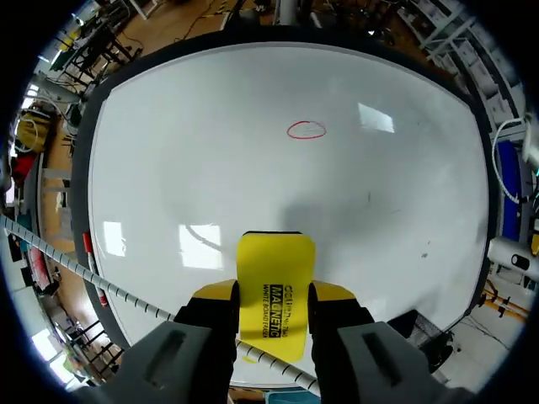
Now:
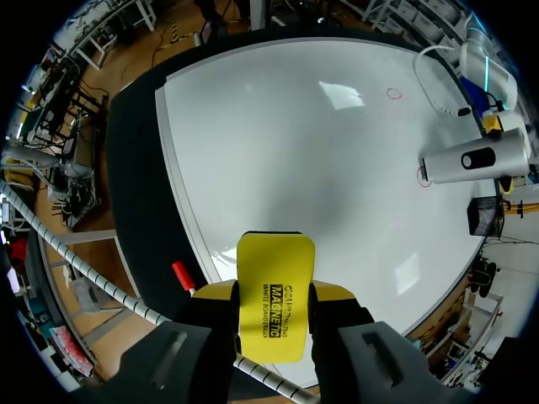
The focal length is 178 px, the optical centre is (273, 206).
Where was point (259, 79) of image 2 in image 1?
[147, 108]
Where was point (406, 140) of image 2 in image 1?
[275, 209]
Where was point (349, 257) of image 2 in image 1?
[157, 290]
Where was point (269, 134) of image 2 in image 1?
[129, 169]
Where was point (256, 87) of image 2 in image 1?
[140, 118]
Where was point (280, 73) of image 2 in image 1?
[164, 101]
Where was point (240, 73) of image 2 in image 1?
[141, 99]
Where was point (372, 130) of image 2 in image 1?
[215, 185]
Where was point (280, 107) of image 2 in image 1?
[143, 143]
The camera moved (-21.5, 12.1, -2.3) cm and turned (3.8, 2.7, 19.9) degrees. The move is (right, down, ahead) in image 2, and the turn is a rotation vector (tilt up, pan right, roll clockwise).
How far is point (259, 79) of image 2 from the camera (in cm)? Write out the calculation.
In image 1: (147, 108)
Lens distortion: too large to triangulate
Depth by eye: about 20.6 cm
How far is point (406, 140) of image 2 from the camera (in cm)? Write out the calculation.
In image 1: (275, 209)
Lens distortion: too large to triangulate
Depth by eye: about 21.1 cm
